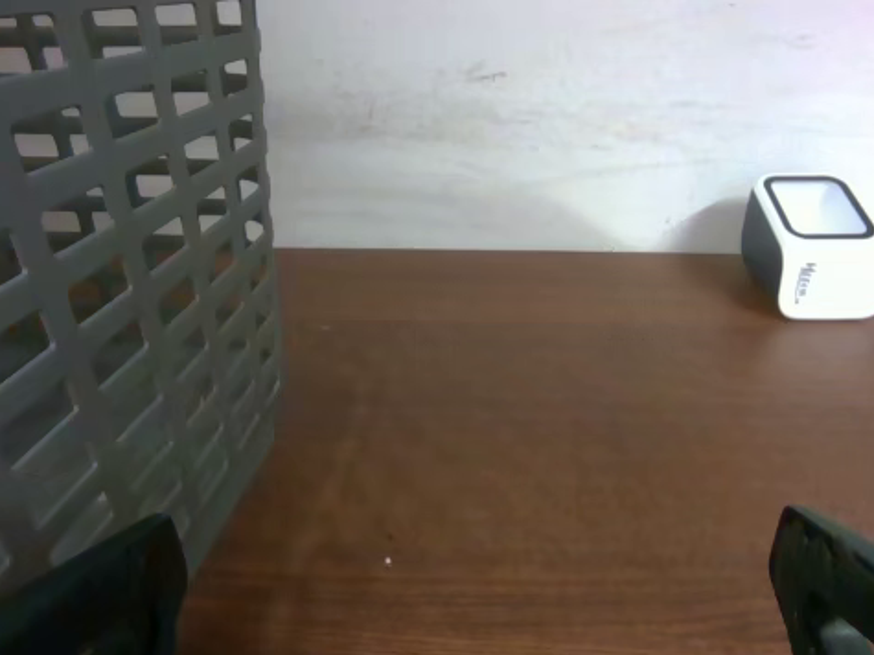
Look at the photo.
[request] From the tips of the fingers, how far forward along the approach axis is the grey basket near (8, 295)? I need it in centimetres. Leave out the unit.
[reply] 5.8
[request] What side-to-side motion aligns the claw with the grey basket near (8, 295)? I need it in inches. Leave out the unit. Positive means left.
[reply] +4.4
